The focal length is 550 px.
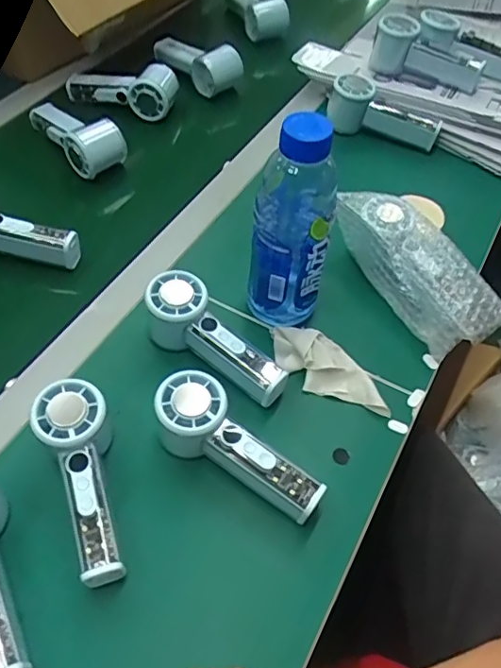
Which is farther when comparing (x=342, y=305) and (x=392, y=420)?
(x=342, y=305)

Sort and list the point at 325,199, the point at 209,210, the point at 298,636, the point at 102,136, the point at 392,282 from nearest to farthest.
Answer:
the point at 298,636 < the point at 325,199 < the point at 392,282 < the point at 102,136 < the point at 209,210

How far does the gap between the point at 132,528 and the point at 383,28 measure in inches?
27.27

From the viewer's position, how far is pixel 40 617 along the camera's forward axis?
395 millimetres

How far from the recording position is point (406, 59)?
2.498 feet

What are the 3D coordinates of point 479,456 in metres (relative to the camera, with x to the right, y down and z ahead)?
(0.367, 0.197, 0.885)

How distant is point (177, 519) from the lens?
0.445 m

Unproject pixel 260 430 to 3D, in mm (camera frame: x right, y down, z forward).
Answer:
(9, 88, 502)

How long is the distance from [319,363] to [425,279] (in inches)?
5.37

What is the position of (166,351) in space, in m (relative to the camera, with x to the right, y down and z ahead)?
(-0.083, 0.018, 0.541)

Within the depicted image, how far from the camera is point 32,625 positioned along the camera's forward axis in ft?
1.275

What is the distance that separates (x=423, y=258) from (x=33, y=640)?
46.9 cm

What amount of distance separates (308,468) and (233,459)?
7.4 cm

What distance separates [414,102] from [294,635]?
2.182 feet

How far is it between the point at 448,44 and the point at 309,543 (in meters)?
0.668

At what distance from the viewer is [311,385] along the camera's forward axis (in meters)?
0.522

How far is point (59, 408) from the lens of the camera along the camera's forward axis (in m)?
0.431

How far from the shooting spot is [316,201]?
508 mm

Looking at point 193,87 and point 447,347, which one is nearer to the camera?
point 447,347

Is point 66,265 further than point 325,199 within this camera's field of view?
Yes

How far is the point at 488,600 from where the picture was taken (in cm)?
53.7

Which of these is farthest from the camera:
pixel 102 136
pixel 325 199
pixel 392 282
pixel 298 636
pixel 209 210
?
pixel 209 210

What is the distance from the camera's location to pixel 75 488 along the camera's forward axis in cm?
41.0
